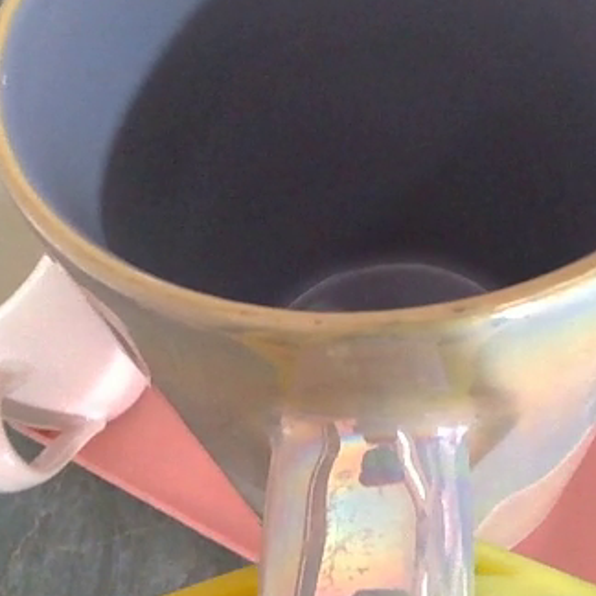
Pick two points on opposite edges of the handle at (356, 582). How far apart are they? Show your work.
Real size ≈ 1.8 cm
Endpoints: (262, 578), (471, 587)
Size in pixels = √((471 − 262)² + (587 − 578)²) = 209 px
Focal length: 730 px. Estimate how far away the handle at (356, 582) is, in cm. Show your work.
Distance from the camera = focal length × real size / size in pixels = 730 × 1.8 / 209 = 6.3 cm
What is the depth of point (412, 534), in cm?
6.2
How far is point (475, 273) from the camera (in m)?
0.168
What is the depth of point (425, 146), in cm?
14.8
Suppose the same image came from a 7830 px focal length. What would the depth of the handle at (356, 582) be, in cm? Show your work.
Distance from the camera = focal length × real size / size in pixels = 7830 × 1.8 / 209 = 67.4 cm
